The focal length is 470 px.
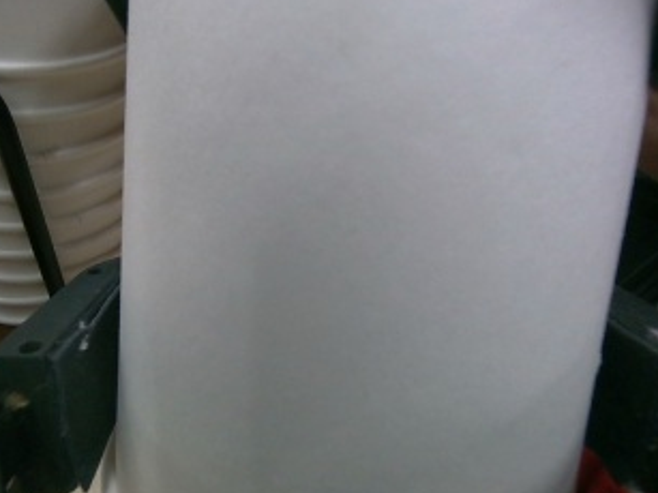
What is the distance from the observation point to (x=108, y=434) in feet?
0.235

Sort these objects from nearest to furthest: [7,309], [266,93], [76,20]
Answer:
[266,93]
[76,20]
[7,309]

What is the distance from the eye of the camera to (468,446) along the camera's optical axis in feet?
0.190

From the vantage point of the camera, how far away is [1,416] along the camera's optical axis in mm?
57

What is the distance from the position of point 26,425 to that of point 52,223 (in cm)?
11.0

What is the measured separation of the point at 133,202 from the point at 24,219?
10.5 centimetres

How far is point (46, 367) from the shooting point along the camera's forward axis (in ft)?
0.191

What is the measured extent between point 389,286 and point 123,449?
0.165 feet

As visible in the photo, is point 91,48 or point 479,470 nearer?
point 479,470

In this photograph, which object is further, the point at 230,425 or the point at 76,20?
the point at 76,20

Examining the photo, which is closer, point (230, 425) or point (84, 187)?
point (230, 425)

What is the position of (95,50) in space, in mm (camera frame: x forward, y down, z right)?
(128, -56, -67)

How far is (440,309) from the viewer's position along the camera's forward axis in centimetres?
5.4

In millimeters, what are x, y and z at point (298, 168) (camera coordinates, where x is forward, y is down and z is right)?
(50, -8, -3)

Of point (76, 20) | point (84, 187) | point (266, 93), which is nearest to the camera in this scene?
point (266, 93)

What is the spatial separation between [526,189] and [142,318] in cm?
5.0

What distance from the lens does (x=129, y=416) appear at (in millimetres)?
67

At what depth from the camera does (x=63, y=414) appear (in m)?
0.060

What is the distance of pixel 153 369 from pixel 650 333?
69mm

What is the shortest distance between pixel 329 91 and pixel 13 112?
0.114m

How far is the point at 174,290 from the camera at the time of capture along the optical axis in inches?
2.25

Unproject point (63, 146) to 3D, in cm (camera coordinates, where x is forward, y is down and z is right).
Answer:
(13.4, -3.0, -8.1)

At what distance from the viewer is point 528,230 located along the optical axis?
0.055 meters
